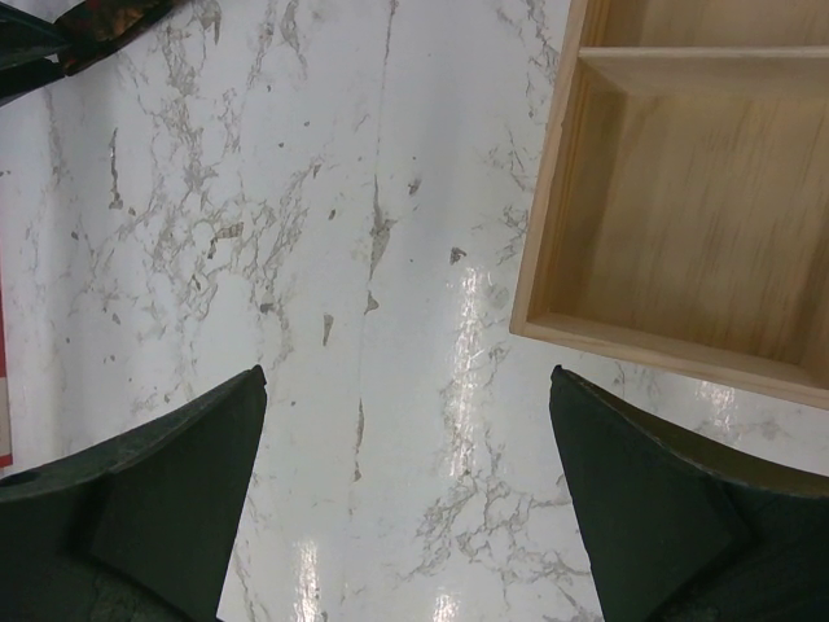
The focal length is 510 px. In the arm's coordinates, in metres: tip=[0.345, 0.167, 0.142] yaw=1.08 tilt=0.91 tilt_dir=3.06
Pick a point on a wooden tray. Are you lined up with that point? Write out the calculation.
Wooden tray: pixel (678, 253)
Spot straight below the gripper: (520, 340)
Gap right in the image ≈ 0.073 m
Gap up in the image ≈ 0.042 m
Image right, in the arm's axes = (cos(yaw), sin(yaw)) = (cos(1.08), sin(1.08)) = (0.471, 0.882)
Image up, in the arm's axes = (-sin(yaw), cos(yaw)) = (-0.882, 0.471)
Move = gap right × image right + gap up × image up = 0.073 × (0.471, 0.882) + 0.042 × (-0.882, 0.471) = (-0.003, 0.084) m
New position = tip + move = (0.345, 0.167) + (-0.003, 0.084) = (0.342, 0.251) m
Length of the move = √((-0.003)² + 0.084²) = 0.084 m
Lined up (within 0.02 m)? 0.084 ≥ 0.02, so no
